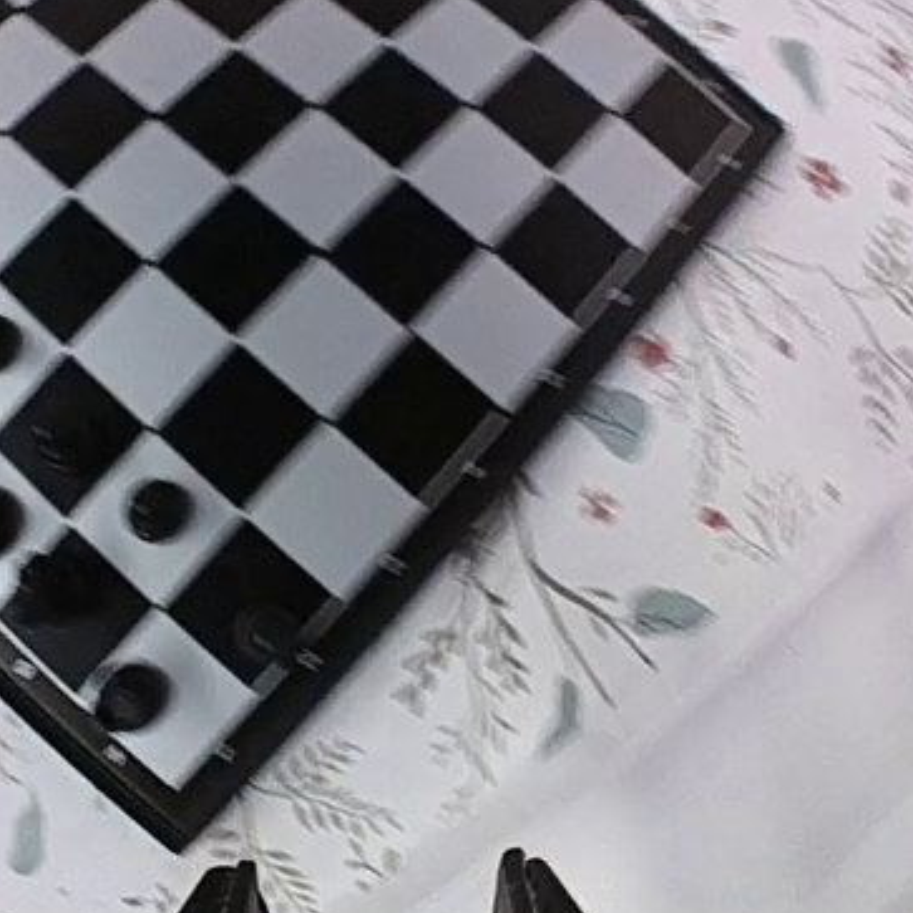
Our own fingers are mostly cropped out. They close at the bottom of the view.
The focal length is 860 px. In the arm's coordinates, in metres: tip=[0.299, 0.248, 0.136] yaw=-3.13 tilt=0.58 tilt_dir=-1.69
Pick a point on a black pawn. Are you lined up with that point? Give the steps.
Black pawn: at (162, 509)
Where the gripper would land: (330, 722)
Offset right in the image ≈ -0.041 m
Offset up in the image ≈ 0.056 m
Image right, in the arm's axes = (cos(yaw), sin(yaw)) = (cos(-3.13), sin(-3.13)) = (-1.000, -0.012)
Image up, in the arm's axes = (-sin(yaw), cos(yaw)) = (0.012, -1.000)
Move = offset right × image right + offset up × image up = -0.041 × (-1.000, -0.012) + 0.056 × (0.012, -1.000) = (0.042, -0.056) m
Goal = tip + move = (0.299, 0.248) + (0.042, -0.056) = (0.341, 0.192) m
Length of the move = √(0.042² + (-0.056)²) = 0.070 m
Lined up (within 0.02 m)? 0.070 ≥ 0.02, so no
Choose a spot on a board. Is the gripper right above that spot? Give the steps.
Board: at (318, 169)
Where the gripper would land: (330, 722)
Offset right in the image ≈ -0.001 m
Offset up in the image ≈ 0.148 m
Image right, in the arm's axes = (cos(yaw), sin(yaw)) = (cos(-3.13), sin(-3.13)) = (-1.000, -0.012)
Image up, in the arm's axes = (-sin(yaw), cos(yaw)) = (0.012, -1.000)
Move = offset right × image right + offset up × image up = -0.001 × (-1.000, -0.012) + 0.148 × (0.012, -1.000) = (0.003, -0.148) m
Goal = tip + move = (0.299, 0.248) + (0.003, -0.148) = (0.302, 0.100) m
Length of the move = √(0.003² + (-0.148)²) = 0.148 m
Lined up (within 0.02 m)? 0.148 ≥ 0.02, so no
